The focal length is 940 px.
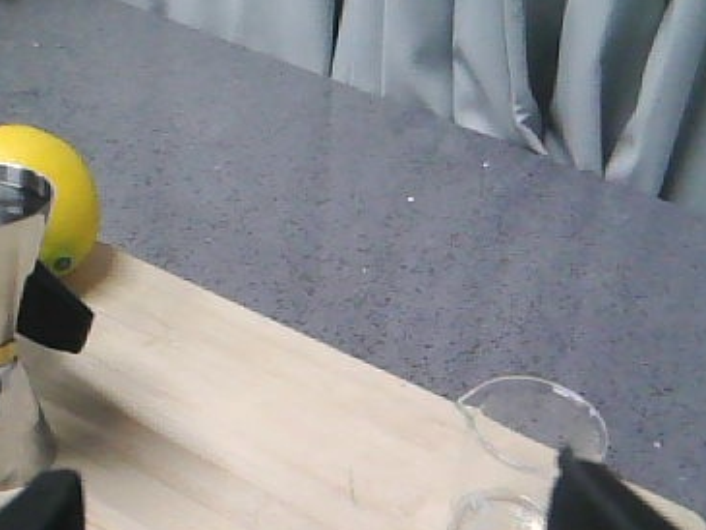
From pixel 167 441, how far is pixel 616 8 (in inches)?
16.66

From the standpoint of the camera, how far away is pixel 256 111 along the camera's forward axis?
72.4cm

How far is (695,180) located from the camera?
680 mm

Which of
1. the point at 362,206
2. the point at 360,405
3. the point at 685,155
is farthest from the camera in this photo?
the point at 685,155

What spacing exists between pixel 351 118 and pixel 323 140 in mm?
46

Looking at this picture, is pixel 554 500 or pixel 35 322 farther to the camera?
pixel 35 322

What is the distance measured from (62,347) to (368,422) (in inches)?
5.17

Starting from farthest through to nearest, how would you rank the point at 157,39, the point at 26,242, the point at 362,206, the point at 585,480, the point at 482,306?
the point at 157,39
the point at 362,206
the point at 482,306
the point at 26,242
the point at 585,480

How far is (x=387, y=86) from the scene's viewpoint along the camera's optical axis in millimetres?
768

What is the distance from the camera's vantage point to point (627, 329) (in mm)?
529

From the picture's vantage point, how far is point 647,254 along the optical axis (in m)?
0.604

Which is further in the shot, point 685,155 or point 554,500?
point 685,155

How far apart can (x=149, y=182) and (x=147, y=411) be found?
24.4cm

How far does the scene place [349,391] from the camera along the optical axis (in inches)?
16.63

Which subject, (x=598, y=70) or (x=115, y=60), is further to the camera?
(x=115, y=60)

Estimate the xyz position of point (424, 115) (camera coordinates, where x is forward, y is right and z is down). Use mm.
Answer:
(754, 57, -119)

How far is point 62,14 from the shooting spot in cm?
85.4

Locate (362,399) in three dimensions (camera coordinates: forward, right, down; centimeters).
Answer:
(42.0, 0.4, 6.0)

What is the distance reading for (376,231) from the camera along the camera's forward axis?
590mm

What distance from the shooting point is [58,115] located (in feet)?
2.224

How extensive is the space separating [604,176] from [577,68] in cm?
8.3

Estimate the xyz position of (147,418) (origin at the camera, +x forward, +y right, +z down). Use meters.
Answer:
(0.392, -0.085, 0.064)

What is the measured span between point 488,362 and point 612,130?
0.272m
